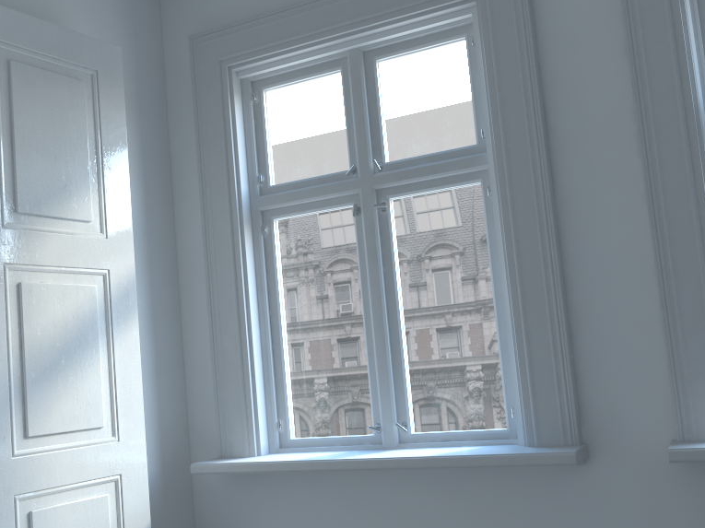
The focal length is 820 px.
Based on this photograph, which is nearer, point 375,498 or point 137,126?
point 375,498

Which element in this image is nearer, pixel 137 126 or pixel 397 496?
pixel 397 496

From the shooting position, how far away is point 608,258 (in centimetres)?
278

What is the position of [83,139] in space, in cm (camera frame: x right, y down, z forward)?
(-95, -44, 287)

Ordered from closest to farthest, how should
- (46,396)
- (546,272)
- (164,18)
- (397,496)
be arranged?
(46,396) < (546,272) < (397,496) < (164,18)

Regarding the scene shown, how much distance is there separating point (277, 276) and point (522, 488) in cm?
127

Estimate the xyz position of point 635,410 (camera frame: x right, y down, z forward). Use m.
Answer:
(0.93, 0.48, 2.71)

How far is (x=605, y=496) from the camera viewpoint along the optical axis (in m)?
2.72

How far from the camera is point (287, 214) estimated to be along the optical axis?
337 centimetres

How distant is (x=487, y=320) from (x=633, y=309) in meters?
0.52

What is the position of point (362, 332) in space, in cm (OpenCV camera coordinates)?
(4, 27, 321)

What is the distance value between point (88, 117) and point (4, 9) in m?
0.44

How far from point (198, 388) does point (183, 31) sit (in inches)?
61.3

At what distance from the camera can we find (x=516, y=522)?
2833mm

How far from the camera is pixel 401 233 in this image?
125 inches

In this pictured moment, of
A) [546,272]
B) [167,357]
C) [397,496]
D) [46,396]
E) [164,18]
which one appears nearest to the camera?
[46,396]

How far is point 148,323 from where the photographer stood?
10.7ft

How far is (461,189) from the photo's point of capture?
3094 mm

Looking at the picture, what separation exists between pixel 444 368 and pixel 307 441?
2.11ft

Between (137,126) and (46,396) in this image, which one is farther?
(137,126)

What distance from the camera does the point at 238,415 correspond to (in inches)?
128

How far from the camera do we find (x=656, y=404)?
8.80 feet

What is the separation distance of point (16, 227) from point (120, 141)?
58 cm
